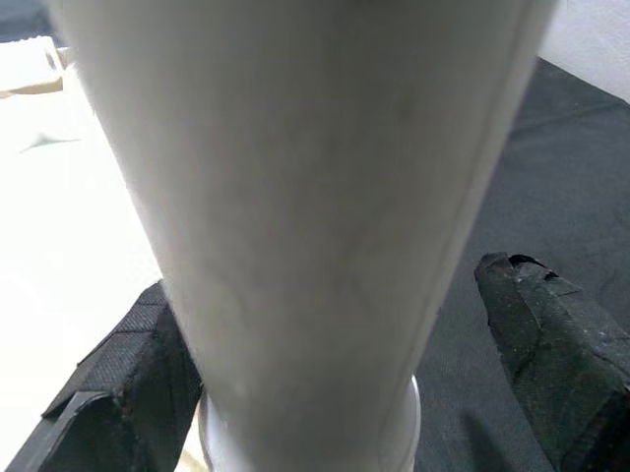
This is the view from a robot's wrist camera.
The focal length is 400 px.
Q: Compute the depth of the surface at (345, 434) in camera coordinates. Answer in cm.
A: 6.3 centimeters
Q: Along the viewing direction, how far away is the surface at (49, 41) in cm?
A: 25.0 centimeters
Q: What is the distance between the surface at (44, 101) and the surface at (539, 317), measured point to point in cm?
A: 27.8 centimeters
Q: Which object has the greater depth, the surface at (539, 317) or the surface at (44, 101)?
A: the surface at (44, 101)
Q: Length of the straight line joining the surface at (172, 383) and the surface at (345, 434) in cm?
A: 3.2 centimeters
